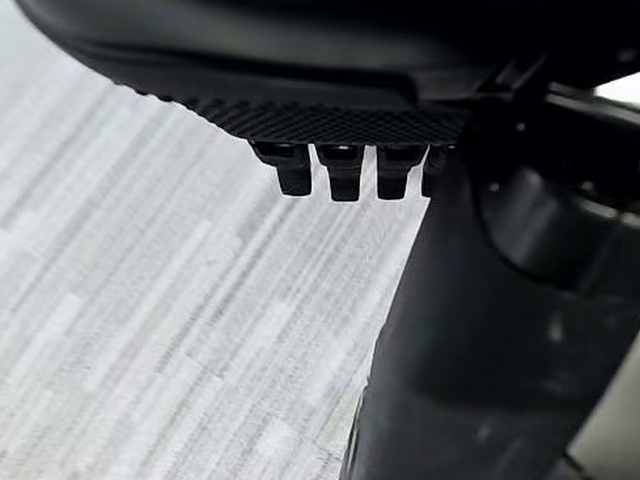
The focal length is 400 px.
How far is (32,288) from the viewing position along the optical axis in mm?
788

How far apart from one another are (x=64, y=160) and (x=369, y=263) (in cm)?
65.8

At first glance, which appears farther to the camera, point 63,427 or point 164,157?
point 164,157

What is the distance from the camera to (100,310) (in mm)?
737

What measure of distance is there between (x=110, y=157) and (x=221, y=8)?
0.894 metres

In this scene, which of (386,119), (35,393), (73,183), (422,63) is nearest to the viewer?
(422,63)

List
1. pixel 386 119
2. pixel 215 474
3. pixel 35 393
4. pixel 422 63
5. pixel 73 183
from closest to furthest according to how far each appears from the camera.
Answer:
pixel 422 63 → pixel 386 119 → pixel 215 474 → pixel 35 393 → pixel 73 183

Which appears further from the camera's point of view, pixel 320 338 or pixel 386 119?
pixel 320 338

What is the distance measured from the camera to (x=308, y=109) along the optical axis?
7.3 centimetres

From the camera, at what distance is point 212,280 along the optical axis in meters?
0.699

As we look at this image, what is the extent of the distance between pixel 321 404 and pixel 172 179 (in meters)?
0.489

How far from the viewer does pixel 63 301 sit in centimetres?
76.2

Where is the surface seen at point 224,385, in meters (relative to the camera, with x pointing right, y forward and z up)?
(-0.145, 0.641, -0.226)

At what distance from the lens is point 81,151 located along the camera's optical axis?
0.863 m

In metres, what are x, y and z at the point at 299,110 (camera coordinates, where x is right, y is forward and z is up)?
(-0.004, 0.075, 0.024)

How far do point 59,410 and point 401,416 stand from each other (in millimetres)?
799

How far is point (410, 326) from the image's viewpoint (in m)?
0.066

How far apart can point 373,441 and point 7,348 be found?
88.6 cm

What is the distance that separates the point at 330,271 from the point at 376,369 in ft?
1.871

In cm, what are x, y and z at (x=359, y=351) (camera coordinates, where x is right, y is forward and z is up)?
(6.1, 60.0, -17.0)

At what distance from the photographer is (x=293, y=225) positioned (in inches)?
27.19

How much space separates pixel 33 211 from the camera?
84.6cm

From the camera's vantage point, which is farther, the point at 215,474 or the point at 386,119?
the point at 215,474
